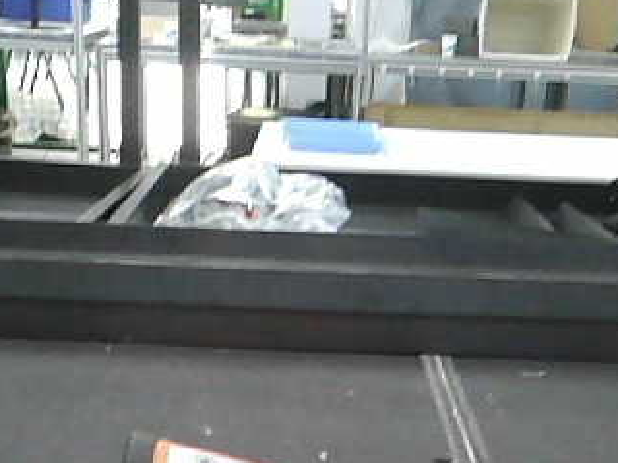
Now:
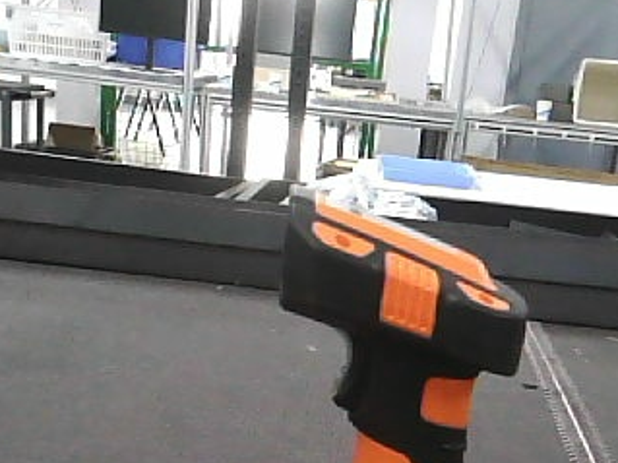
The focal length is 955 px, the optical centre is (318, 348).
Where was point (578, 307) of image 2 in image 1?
[489, 339]
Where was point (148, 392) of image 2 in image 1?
out of view
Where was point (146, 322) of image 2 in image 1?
[24, 414]
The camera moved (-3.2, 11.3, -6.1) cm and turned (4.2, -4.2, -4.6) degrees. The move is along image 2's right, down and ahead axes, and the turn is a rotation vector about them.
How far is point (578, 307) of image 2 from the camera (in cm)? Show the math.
Match in image 1: (489, 339)
Lens distortion: small
With the camera's turn undone = (489, 339) rotated by (-4.2, 4.2, 4.6) degrees = (560, 426)
Disparity in y = 426 − 307 = 119 px
Pixels from centre = 426 − 348 = 78 px
Depth = (focal length × move down − pixels from centre × move ahead) / disparity = (955 × 11.3 − 78 × (-6.1)) / 119 = (10791.5 − (-475.8)) / 119 = 11267.3 / 119 = 94.7 cm
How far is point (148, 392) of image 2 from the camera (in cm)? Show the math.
Match in image 1: out of view, so can't triangulate
Estimated depth ≈ 66.7 cm
